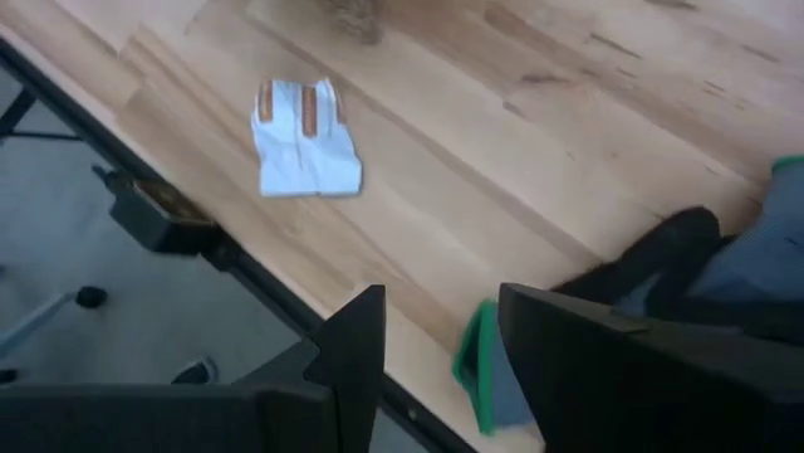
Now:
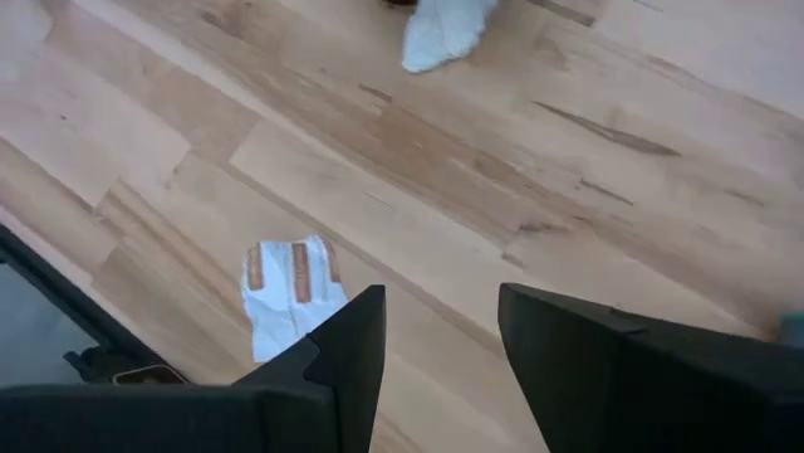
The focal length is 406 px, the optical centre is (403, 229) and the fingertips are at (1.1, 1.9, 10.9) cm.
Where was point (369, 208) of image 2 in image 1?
[379, 56]
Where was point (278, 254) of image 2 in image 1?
[288, 92]
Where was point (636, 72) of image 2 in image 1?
out of view
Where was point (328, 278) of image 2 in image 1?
[334, 119]
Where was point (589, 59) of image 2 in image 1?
out of view
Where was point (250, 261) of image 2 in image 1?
[261, 95]
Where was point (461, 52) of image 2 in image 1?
out of view
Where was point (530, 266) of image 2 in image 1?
[530, 115]
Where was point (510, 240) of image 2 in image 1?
[512, 90]
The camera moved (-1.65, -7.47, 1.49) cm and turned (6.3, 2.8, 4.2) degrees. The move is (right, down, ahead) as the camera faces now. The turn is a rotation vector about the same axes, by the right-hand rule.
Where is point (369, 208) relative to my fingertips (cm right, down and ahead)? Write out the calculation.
Same point in image 1: (379, 56)
Lens distortion: small
Without the rotation = (379, 56) rotated by (-6.3, -2.8, -4.2) degrees = (350, 109)
Shift in y = 109 - 208 = -99 px
Pixels from centre = 109 - 229 = -120 px
Depth = (focal length × move down - pixels from centre × move ahead) / shift = (406 × (-7.47) - (-120) × 1.49) / (-99) = (-3032.82 - (-178.8)) / (-99) = -2854.02 / (-99) = 28.8 cm
Right of the camera = (x - centre x) × depth / focal length = (369 - 403) × 28.8 / 406 = -2.4 cm
Down from the camera = (y - centre y) × depth / focal length = (208 - 229) × 28.8 / 406 = -1.5 cm
Offset = (right, down, depth) - fingertips = (-2.4, -1.5, 28.8) - (1.1, 1.9, 10.9) = (-3.5, -3.4, 17.9) cm
Between the fingers? no
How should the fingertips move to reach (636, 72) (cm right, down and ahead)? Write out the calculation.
Same point in image 1: out of view, so can't triangulate
Depth ≈ 28.0 cm
Right of the camera = (x - centre x) × depth / focal length = (636 - 403) × 28.0 / 406 = 16.1 cm
Down from the camera = (y - centre y) × depth / focal length = (72 - 229) × 28.0 / 406 = -10.8 cm
Offset = (right, down, depth) - fingertips = (16.1, -10.8, 28.0) - (1.1, 1.9, 10.9) = (15.0, -12.7, 17.1) cm
Between the fingers? no
